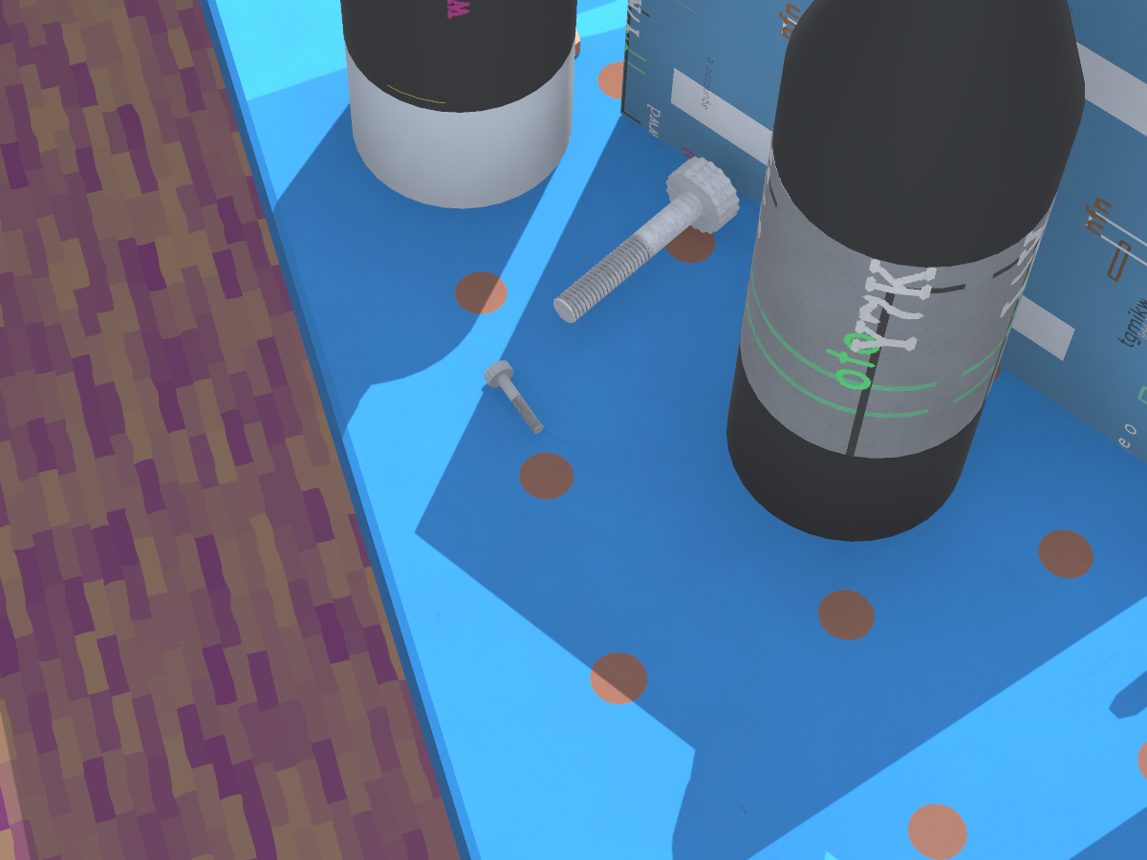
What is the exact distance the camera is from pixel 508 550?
55.2 centimetres

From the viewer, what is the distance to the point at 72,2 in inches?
64.68

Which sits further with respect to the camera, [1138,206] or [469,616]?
[469,616]

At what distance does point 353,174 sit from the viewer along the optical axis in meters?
0.61

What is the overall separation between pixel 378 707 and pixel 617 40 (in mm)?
785

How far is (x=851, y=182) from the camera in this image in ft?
1.45

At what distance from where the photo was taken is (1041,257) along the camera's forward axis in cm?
54.0

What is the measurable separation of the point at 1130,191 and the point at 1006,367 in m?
0.09

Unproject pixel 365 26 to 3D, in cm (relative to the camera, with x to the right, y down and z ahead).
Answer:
(-5.1, -9.9, 55.8)

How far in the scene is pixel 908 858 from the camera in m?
0.51

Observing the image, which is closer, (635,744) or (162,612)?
(635,744)

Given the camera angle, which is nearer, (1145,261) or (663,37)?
(1145,261)

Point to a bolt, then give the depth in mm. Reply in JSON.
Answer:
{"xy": [688, 205], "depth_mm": 591}

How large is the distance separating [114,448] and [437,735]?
0.96 metres

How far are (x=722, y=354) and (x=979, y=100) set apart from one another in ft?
0.55

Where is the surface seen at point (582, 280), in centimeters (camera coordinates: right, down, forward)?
(0.2, -3.8, 57.9)

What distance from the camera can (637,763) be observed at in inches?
20.62

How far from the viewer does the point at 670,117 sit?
0.61 meters
